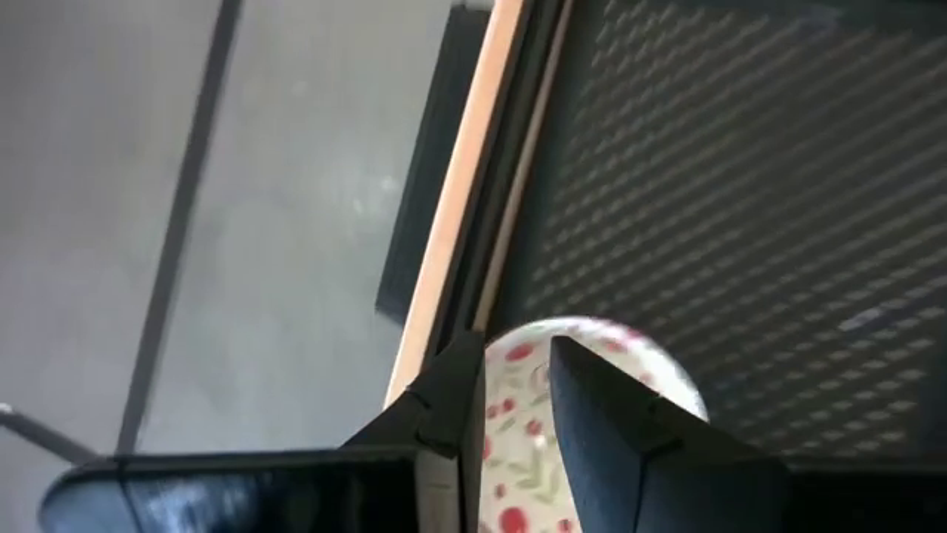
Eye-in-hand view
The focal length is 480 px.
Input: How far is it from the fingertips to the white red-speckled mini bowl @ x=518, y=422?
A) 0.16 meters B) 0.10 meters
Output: A)
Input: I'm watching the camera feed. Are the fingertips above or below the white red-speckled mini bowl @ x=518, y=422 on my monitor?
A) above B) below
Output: A)
